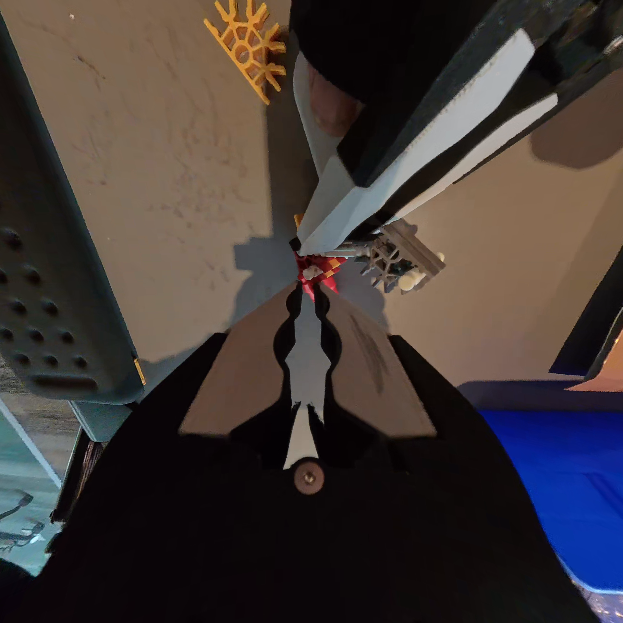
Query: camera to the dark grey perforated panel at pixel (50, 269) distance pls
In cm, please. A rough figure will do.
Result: 16 cm
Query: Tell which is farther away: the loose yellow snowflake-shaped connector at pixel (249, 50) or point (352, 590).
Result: the loose yellow snowflake-shaped connector at pixel (249, 50)
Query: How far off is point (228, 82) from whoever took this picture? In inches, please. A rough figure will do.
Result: 5 in
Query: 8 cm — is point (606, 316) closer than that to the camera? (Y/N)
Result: N
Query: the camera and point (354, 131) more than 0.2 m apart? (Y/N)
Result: N
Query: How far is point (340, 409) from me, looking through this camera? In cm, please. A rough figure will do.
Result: 7 cm
